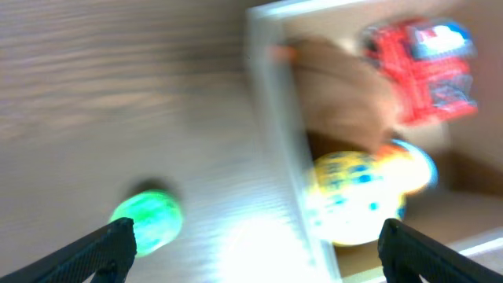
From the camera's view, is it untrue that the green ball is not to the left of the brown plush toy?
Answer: yes
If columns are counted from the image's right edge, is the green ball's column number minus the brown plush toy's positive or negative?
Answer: positive
